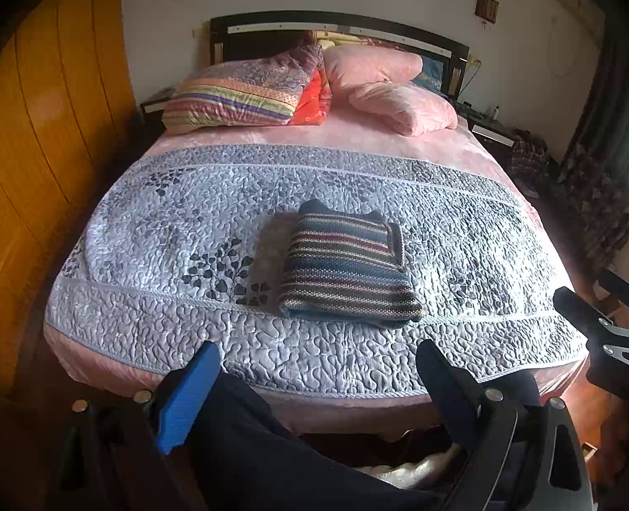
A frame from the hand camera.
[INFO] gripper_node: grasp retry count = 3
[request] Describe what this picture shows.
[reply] A bedroom with a dark-framed bed covered by a grey quilt over pink bedding, colourful pillows at the head, a folded striped knit in the middle and black gripper parts at the bottom.
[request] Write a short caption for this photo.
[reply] A folded striped knit lies on a neatly made bed, with black gripper parts in the foreground.
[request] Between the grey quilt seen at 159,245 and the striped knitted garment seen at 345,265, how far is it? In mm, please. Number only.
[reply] 477
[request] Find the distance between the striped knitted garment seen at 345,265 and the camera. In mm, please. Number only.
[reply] 487
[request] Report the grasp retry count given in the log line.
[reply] 3
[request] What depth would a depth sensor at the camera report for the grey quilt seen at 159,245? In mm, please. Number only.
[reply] 577
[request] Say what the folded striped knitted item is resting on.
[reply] The grey quilt on the bed
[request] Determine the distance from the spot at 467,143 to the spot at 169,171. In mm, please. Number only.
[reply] 1476
